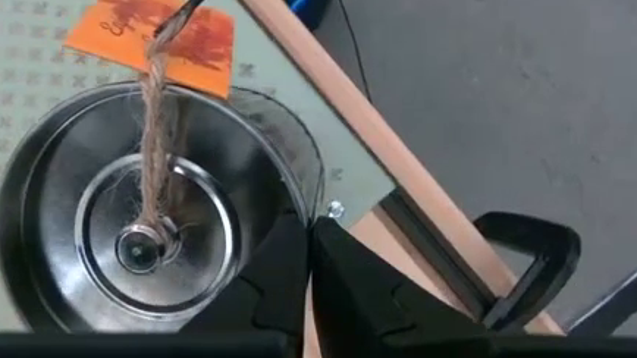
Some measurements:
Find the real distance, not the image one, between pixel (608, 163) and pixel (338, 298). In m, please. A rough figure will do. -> 1.29 m
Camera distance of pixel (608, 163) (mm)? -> 1180 mm
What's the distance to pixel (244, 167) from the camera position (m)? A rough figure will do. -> 0.12 m
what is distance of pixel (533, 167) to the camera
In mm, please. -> 1166 mm
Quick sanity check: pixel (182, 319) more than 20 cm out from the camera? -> no
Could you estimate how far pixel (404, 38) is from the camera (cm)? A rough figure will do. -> 114 cm
